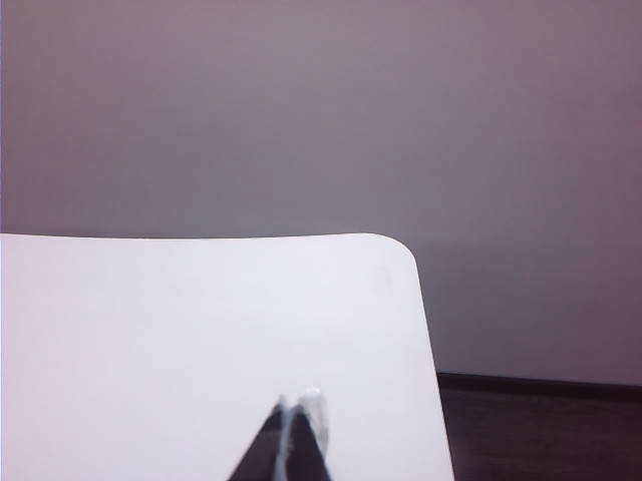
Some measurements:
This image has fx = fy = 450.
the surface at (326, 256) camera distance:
469 millimetres
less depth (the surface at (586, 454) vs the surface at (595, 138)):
The surface at (595, 138)
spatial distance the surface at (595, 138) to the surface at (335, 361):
616 millimetres
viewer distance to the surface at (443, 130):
741 millimetres
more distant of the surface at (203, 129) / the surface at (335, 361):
The surface at (203, 129)
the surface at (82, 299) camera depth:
412 millimetres
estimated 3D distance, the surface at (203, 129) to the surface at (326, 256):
423 millimetres
